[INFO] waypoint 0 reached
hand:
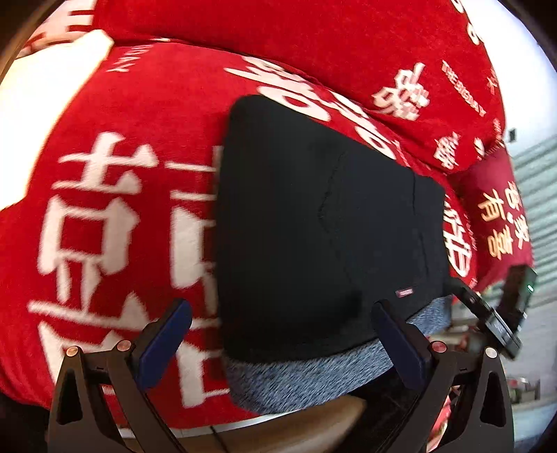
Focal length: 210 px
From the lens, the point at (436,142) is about 50.5 centimeters away.
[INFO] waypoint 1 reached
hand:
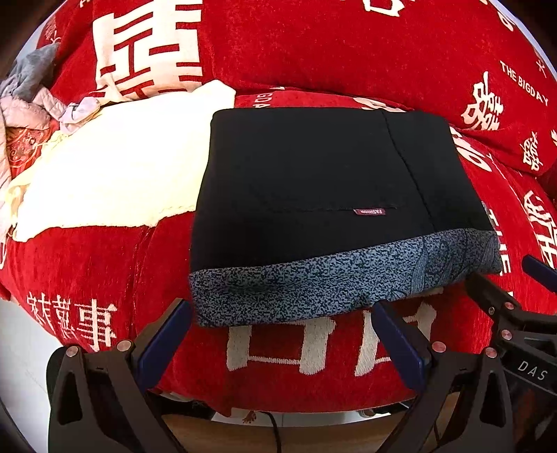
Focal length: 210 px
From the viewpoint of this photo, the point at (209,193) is 15.7 centimeters away.
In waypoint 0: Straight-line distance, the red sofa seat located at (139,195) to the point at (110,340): 9.9 centimeters.
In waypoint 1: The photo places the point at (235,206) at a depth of 14.6 centimeters.
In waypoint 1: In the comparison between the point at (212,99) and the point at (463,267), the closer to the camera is the point at (463,267).
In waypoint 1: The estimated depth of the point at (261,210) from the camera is 14.1 centimeters.
